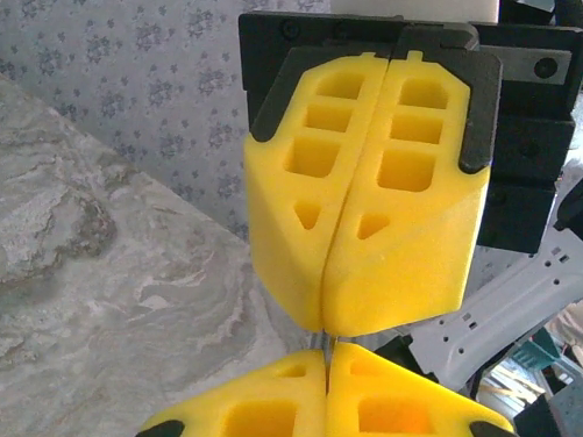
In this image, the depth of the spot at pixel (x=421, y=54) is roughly 4.3 inches.
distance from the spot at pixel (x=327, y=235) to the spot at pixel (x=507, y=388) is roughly 38.4 inches
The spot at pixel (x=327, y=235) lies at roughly 3.1 inches from the camera.
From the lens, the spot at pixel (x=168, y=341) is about 19.6 inches away.
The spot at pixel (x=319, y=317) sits 3.2 inches from the camera.
